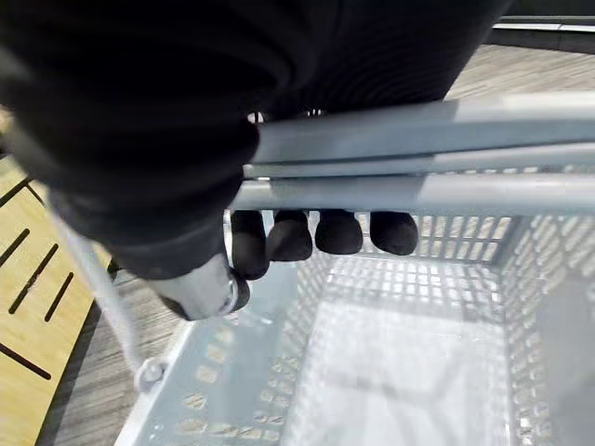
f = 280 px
- Estimate the camera's range to the point at (x=382, y=147). [mm]
= 77
- Quick one: depth of the point at (x=311, y=168) (mm)?
= 86
- How far from the point at (x=311, y=168) is the point at (x=365, y=112) (mm)?
= 21
- Estimate the true distance between the point at (x=390, y=195) and the point at (x=406, y=88). [mm]
= 27
- Checking: how far is the point at (x=442, y=101) from the point at (x=382, y=147) (mm)?
= 17
